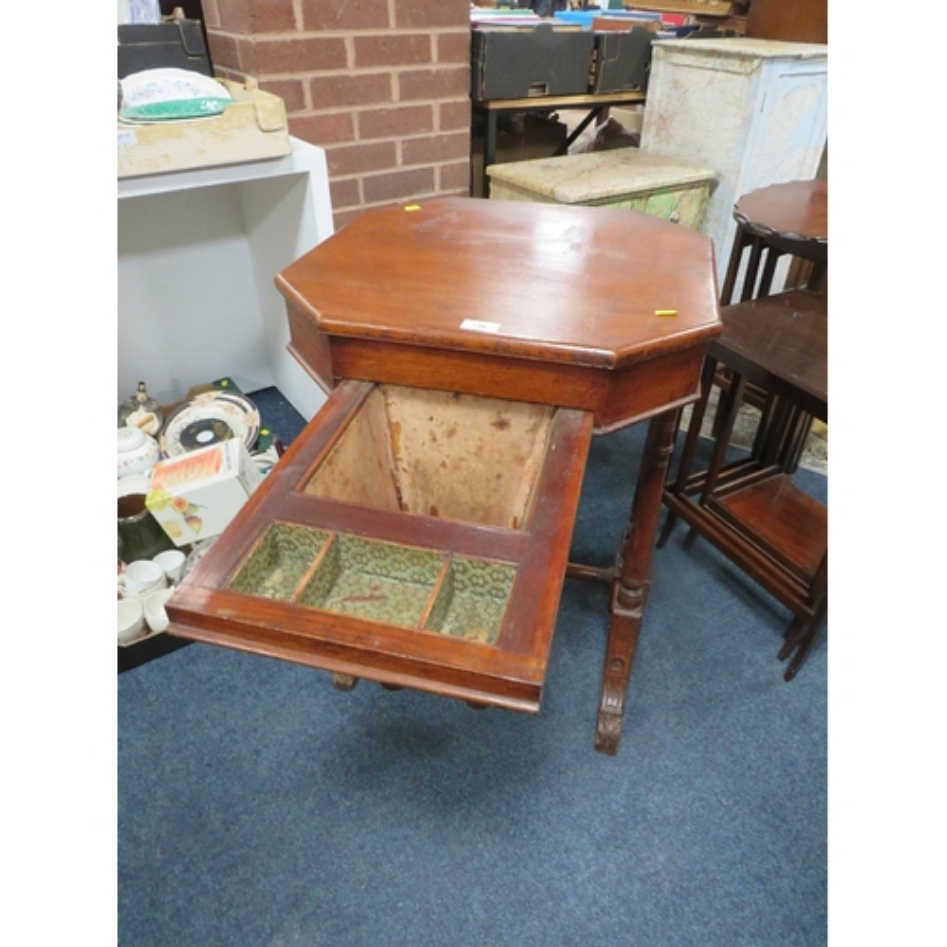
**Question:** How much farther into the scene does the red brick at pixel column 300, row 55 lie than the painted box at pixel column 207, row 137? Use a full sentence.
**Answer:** Along the optical axis, the red brick at pixel column 300, row 55 lies beyond the painted box at pixel column 207, row 137 by 0.24 metres.

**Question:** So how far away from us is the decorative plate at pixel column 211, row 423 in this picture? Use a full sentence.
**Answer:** The estimated depth of the decorative plate at pixel column 211, row 423 from the camera is 1.95 metres.

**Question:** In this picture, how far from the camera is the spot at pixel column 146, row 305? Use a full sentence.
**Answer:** The distance between the camera and the spot at pixel column 146, row 305 comes out to 2.08 metres.

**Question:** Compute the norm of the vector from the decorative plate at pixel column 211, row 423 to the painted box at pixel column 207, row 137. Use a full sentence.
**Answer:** The 3D distance between the decorative plate at pixel column 211, row 423 and the painted box at pixel column 207, row 137 comes to 0.65 metres.

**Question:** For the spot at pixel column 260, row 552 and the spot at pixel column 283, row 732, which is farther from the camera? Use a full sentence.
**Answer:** Of the spot at pixel column 260, row 552 and the spot at pixel column 283, row 732, the one with the larger depth is the spot at pixel column 283, row 732.

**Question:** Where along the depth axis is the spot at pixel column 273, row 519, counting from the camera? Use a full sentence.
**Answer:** The scene depth at the spot at pixel column 273, row 519 is 0.95 metres.

